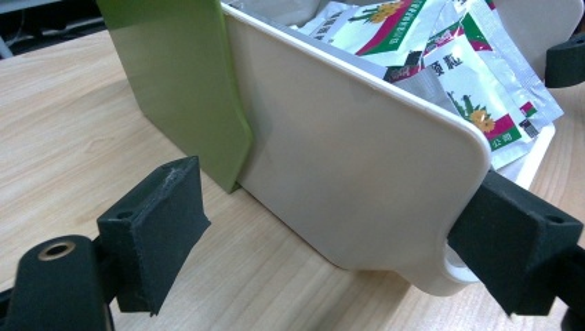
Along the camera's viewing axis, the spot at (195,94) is 5.9 in out.
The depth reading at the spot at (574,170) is 8.6 in.
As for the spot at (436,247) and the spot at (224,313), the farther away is the spot at (224,313).
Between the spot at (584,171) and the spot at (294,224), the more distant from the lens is the spot at (584,171).
